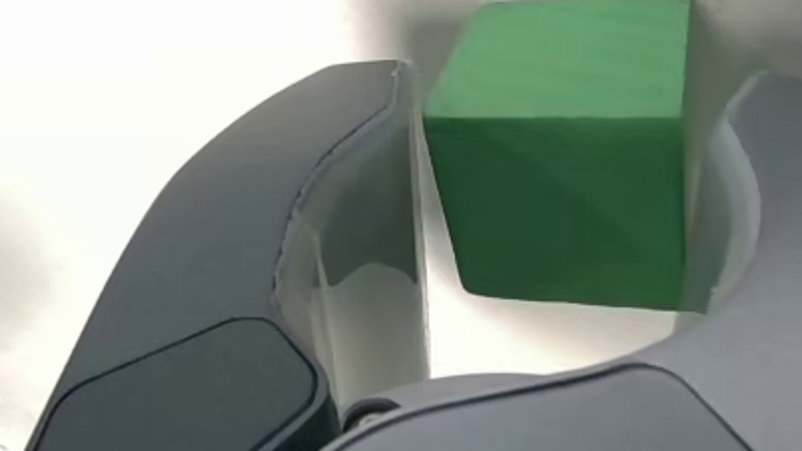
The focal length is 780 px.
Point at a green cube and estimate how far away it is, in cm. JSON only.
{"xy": [567, 150], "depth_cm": 11.3}
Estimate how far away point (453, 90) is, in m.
0.123
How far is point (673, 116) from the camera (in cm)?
10.7
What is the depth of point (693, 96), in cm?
15.0
